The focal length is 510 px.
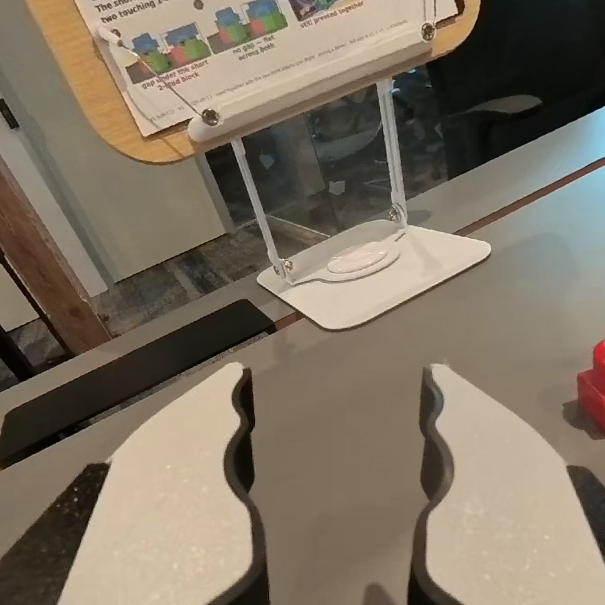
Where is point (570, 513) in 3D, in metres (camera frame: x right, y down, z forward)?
(0.044, 0.034, 0.074)

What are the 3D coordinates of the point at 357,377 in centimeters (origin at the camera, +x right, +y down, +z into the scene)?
(3.9, 5.4, 33.8)

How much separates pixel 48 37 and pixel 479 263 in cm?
35.5

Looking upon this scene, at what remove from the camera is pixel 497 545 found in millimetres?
69

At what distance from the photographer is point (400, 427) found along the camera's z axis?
0.276 m

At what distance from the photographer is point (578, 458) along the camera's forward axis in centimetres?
21.4

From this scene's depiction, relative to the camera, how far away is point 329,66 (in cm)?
42.8

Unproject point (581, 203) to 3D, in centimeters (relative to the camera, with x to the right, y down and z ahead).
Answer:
(25.8, -8.4, 47.4)

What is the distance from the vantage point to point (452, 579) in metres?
0.064

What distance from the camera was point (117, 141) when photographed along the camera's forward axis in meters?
0.413

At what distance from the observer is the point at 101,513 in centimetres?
7.9

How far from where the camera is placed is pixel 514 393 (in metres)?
0.270

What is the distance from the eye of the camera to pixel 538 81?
1222mm
